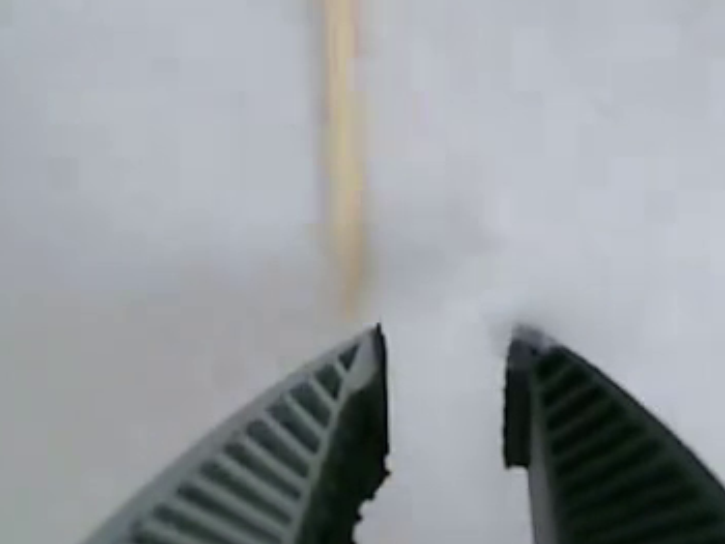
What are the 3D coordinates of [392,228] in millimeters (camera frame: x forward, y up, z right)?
(170, 8, 5)

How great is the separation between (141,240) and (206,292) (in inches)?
0.61

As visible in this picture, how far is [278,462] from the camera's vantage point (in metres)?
0.108

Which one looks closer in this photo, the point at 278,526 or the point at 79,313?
the point at 278,526

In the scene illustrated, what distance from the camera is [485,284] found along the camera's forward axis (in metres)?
0.170

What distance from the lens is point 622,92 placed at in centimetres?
15.1

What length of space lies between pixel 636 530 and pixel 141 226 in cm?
11.5

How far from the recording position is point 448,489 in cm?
19.1

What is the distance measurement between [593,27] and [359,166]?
1.87 inches

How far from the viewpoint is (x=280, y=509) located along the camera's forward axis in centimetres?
10.1

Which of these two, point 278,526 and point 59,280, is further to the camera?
point 59,280

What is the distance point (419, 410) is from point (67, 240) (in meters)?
0.075

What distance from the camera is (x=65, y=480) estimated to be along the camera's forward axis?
0.212m

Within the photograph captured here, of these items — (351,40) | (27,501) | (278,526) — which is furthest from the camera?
(27,501)

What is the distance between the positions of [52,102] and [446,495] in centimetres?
10.7

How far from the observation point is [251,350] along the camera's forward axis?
18.7 centimetres

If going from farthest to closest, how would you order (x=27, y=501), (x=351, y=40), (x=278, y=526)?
(x=27, y=501) → (x=351, y=40) → (x=278, y=526)

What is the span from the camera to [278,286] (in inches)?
7.07

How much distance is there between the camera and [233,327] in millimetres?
186

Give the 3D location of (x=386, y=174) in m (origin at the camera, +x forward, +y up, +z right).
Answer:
(0.165, 0.017, 0.004)

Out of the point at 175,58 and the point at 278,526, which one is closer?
the point at 278,526

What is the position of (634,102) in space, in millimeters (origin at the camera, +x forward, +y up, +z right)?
(151, 28, 45)

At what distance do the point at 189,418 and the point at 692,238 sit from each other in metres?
0.106
